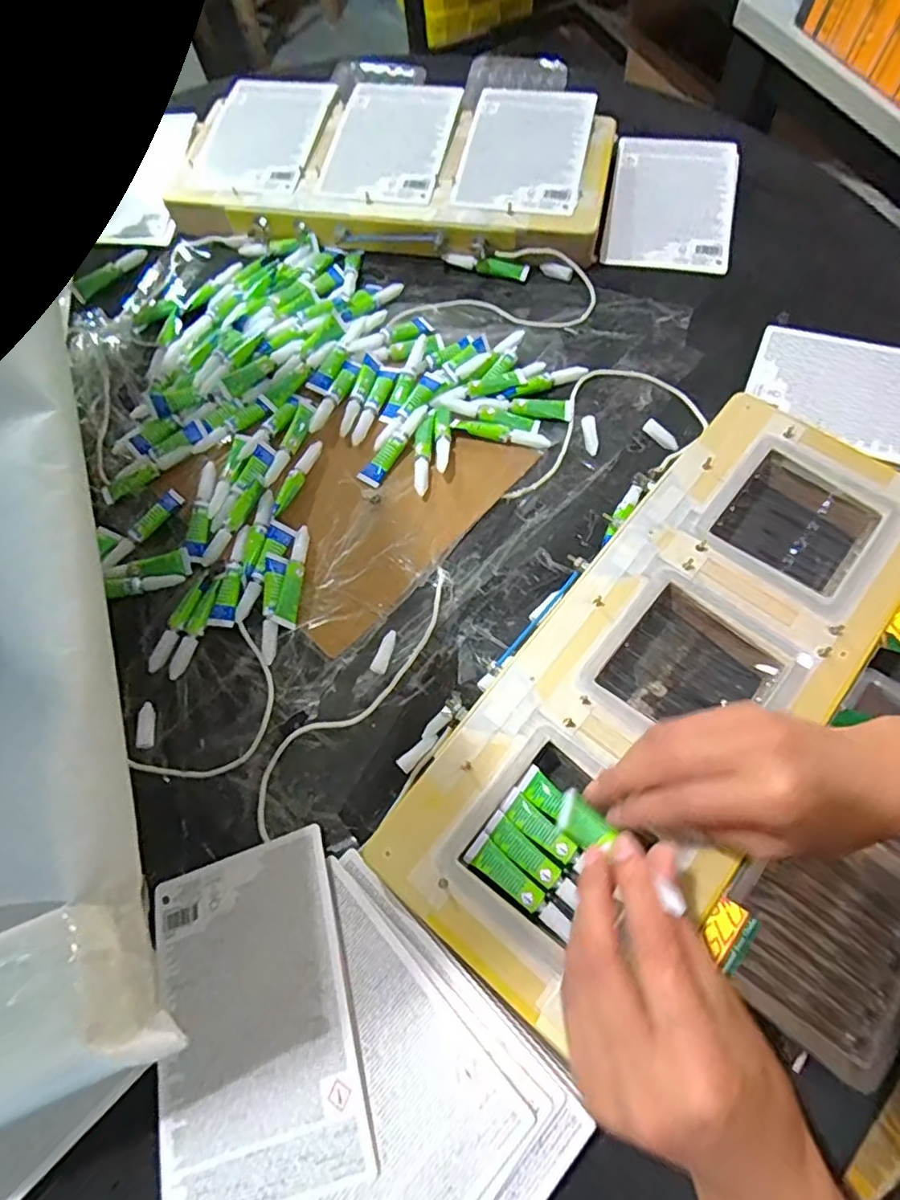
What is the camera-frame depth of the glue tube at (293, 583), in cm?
44.4
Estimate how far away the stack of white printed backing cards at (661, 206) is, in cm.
57.1
